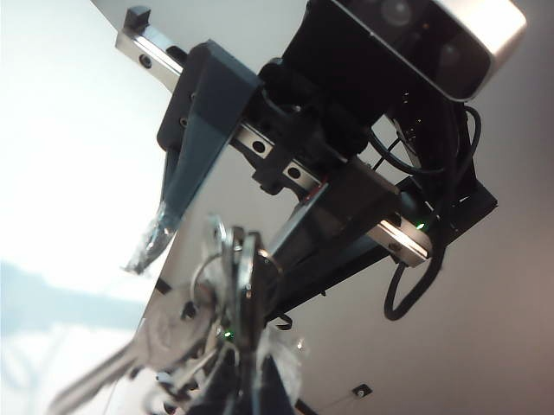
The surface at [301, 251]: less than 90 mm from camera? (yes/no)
No
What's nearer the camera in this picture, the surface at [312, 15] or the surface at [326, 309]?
The surface at [312, 15]
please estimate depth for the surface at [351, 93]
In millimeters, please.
169 mm
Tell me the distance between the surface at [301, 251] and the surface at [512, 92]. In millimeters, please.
1083 mm
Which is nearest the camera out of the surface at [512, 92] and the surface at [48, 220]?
The surface at [48, 220]
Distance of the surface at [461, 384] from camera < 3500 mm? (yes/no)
Yes
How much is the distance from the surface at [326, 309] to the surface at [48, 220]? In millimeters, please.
1217 mm
